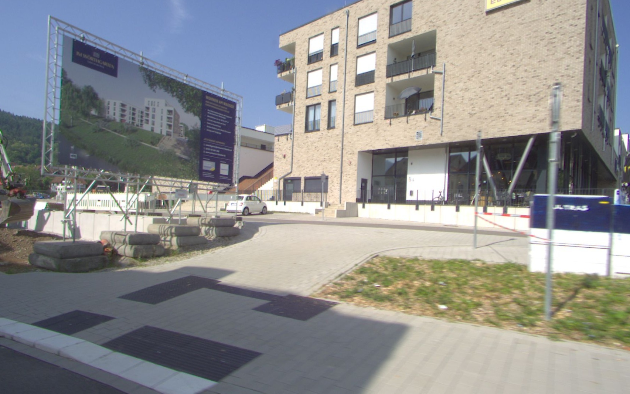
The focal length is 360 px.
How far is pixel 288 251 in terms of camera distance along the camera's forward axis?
29.5 ft

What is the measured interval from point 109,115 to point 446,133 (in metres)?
21.3

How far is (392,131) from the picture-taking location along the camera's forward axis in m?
28.0

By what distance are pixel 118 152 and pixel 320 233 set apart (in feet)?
20.6

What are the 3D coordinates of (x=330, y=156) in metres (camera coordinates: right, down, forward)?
(1.37, -3.40, 31.99)

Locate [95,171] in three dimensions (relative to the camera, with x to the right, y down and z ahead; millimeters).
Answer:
(-5691, -632, 9278)

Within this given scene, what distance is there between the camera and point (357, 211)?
25.7 metres

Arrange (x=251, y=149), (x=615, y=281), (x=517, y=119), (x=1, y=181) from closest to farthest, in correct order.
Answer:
(x=615, y=281), (x=1, y=181), (x=517, y=119), (x=251, y=149)

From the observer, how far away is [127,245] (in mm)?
9756

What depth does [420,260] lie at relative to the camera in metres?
7.78

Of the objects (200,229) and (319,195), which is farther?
(319,195)

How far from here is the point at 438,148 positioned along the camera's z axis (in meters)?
27.6

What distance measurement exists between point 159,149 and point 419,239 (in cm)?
820

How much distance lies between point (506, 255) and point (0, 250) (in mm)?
15764

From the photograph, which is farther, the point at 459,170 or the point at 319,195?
the point at 319,195

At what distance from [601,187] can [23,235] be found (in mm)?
55402

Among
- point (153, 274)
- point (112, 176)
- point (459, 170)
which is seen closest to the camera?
point (153, 274)

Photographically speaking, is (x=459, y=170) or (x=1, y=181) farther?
(x=459, y=170)

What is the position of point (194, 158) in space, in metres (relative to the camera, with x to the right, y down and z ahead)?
(-4.05, -1.26, 12.16)

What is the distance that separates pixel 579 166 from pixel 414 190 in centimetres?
1599

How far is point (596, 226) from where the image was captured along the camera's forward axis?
626 centimetres

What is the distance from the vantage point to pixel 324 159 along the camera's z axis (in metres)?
32.5

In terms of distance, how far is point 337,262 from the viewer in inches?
298
